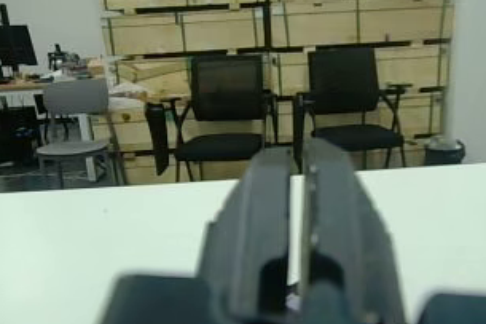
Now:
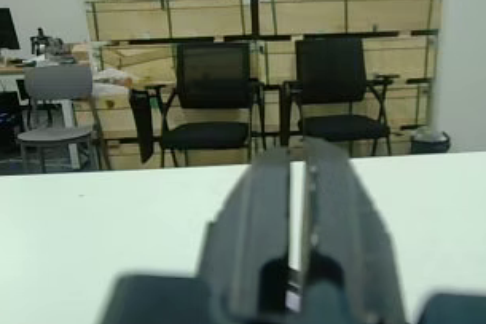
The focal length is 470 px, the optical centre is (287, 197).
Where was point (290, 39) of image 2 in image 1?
[303, 50]
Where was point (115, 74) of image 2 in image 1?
[131, 88]
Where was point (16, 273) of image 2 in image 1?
[46, 288]
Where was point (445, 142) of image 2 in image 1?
[459, 151]
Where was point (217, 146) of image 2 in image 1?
[231, 157]
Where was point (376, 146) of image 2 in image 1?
[390, 155]
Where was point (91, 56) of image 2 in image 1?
[107, 71]
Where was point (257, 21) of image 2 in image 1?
[269, 33]
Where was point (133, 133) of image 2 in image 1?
[148, 145]
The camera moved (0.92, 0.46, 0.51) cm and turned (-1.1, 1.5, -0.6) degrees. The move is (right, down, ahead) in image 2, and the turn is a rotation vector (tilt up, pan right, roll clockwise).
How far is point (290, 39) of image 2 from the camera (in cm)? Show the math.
Same point in image 1: (303, 50)
Lens distortion: small
With the camera's turn undone = (303, 50) rotated by (1.1, -1.5, 0.6) degrees = (292, 40)
Parallax in x = 292 - 290 = 2 px, too small to triangulate
Depth by eye: about 272.6 cm
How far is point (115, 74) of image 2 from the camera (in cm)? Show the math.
Same point in image 1: (131, 88)
Lens distortion: small
With the camera's turn undone = (131, 88) rotated by (1.1, -1.5, 0.6) degrees = (118, 76)
Parallax in x = 118 - 115 = 3 px, too small to triangulate
Depth by eye: about 267.9 cm
